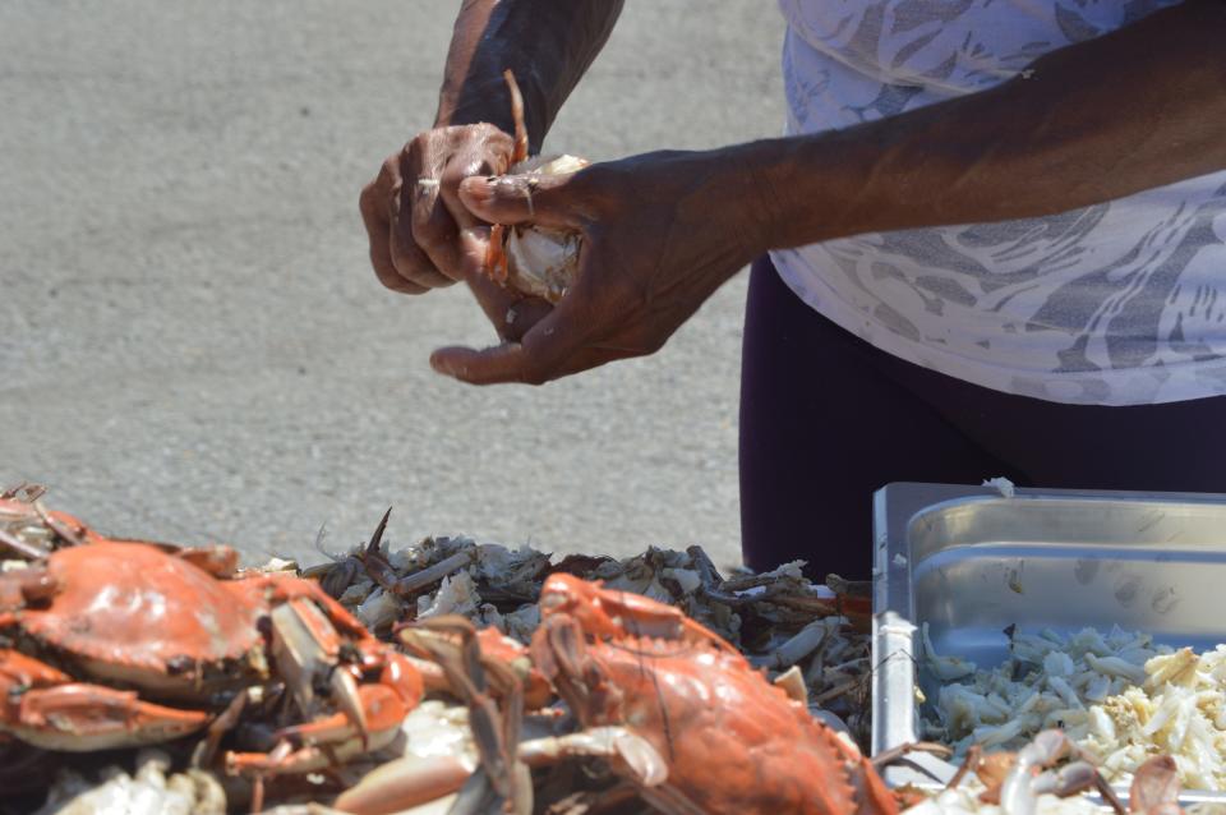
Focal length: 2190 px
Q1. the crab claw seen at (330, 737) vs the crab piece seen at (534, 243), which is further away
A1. the crab piece

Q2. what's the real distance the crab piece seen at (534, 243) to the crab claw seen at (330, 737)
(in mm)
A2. approximately 381mm

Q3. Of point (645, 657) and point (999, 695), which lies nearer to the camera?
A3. point (645, 657)

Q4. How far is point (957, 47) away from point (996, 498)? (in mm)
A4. approximately 237mm

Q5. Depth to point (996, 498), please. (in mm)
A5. approximately 1157mm

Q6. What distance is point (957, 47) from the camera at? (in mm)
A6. approximately 1137mm

